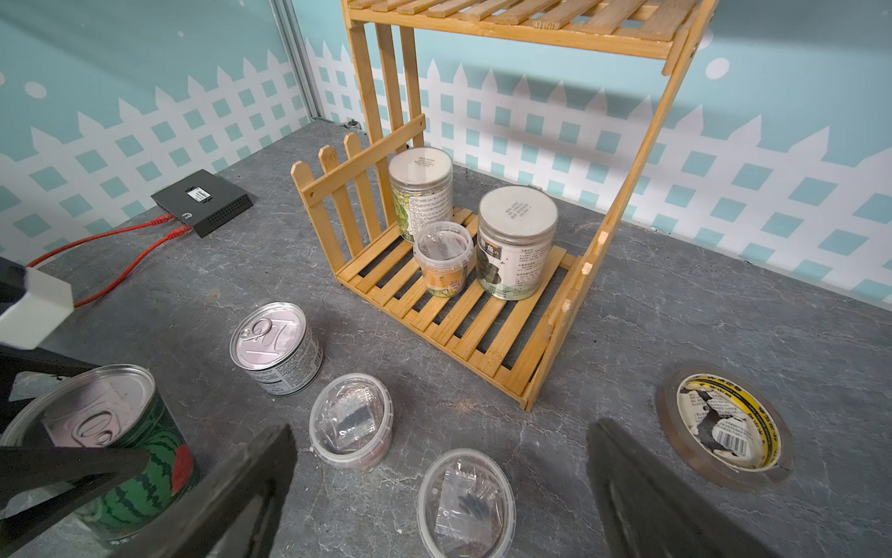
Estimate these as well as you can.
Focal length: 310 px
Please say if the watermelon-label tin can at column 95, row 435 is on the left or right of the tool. left
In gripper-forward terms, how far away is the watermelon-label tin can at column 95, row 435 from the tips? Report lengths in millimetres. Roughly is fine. 75 mm
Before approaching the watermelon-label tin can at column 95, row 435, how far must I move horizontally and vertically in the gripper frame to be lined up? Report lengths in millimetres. left by 229 mm, down by 96 mm
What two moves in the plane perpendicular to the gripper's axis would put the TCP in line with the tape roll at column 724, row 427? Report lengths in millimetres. right by 261 mm, down by 162 mm
